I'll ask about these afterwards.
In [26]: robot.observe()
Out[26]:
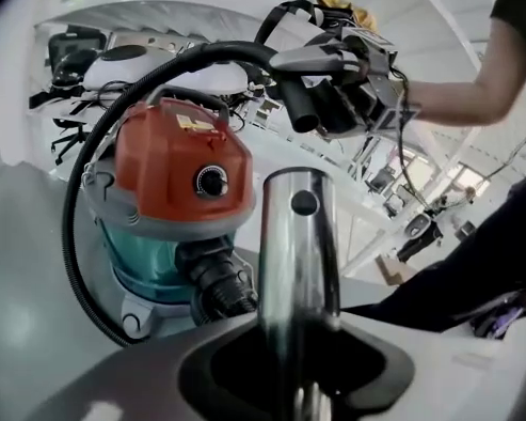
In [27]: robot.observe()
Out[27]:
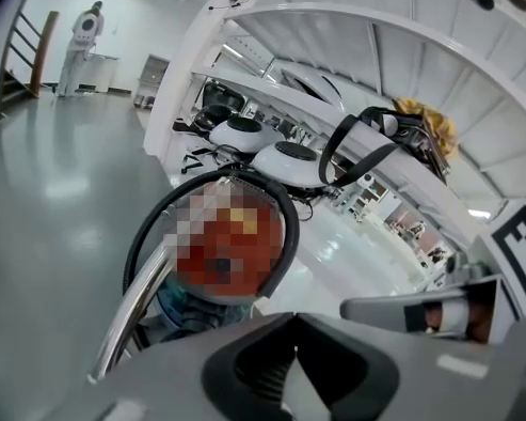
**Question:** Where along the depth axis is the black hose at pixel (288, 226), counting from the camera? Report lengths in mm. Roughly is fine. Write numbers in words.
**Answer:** Three hundred fifty-eight millimetres

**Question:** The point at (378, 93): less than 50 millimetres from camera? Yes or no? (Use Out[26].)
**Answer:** No

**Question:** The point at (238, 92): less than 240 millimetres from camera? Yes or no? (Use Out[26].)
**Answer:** No

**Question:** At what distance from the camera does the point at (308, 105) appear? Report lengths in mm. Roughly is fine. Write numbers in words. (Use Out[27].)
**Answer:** Four hundred thirty-two millimetres

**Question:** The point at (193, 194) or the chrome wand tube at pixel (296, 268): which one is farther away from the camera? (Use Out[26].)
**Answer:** The point at (193, 194)

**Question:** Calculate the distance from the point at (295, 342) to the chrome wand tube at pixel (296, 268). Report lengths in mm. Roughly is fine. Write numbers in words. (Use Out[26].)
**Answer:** Thirty-nine millimetres

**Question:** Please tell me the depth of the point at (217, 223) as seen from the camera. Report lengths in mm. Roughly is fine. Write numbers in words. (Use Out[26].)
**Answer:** Two hundred twenty millimetres

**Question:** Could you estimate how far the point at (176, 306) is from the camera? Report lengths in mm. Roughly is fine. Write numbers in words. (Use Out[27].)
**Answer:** Three hundred sixty-eight millimetres

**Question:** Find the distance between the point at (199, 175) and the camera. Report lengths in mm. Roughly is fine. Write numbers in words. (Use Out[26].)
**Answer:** One hundred ninety millimetres

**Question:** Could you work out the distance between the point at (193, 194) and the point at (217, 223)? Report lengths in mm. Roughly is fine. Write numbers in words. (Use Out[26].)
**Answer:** Fifty-one millimetres

